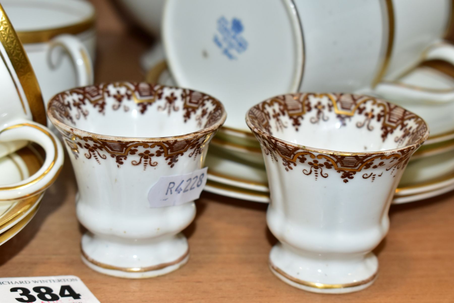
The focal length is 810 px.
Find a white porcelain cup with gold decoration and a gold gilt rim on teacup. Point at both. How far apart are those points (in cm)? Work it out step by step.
White porcelain cup with gold decoration: pixel (332, 183), depth ≈ 24.2 cm
Gold gilt rim on teacup: pixel (329, 151), depth ≈ 23.5 cm
Difference in the image plane ≈ 1.0 cm
Depth difference = 24.2 − 23.5 = 0.7 cm
Straight-line distance = √(difference in the image plane² + depth difference²) = √(1.0² + 0.7²) = 1.2 cm
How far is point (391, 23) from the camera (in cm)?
29.6
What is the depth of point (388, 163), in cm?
24.0
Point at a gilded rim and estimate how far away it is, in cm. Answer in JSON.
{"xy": [119, 138], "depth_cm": 23.7}
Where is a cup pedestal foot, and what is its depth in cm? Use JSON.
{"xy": [323, 271], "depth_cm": 26.0}
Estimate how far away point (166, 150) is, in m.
0.24
